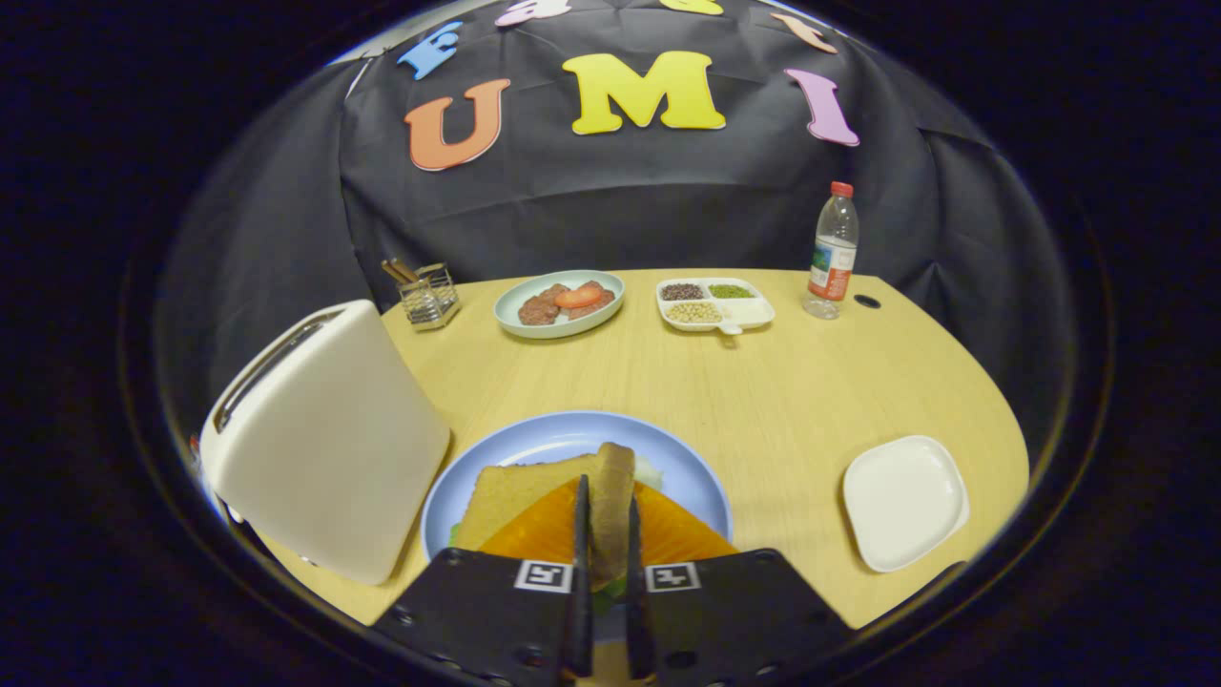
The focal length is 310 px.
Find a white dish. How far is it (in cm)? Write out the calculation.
Pixel: (574, 278)
Endpoints: (496, 317), (623, 291)
Span in pixels = √((623 − 496)² + (317 − 291)²) = 130 px
Actual span ≈ 20.3 cm
Depth = focal length × actual span / span in pixels = 310 × 20.3 / 130 = 48.4 cm
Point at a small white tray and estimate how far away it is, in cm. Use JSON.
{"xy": [748, 313], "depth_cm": 39.8}
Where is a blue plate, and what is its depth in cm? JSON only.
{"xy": [553, 437], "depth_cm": 23.4}
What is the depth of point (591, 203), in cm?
63.4
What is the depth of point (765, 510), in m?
0.172
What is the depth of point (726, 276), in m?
0.557
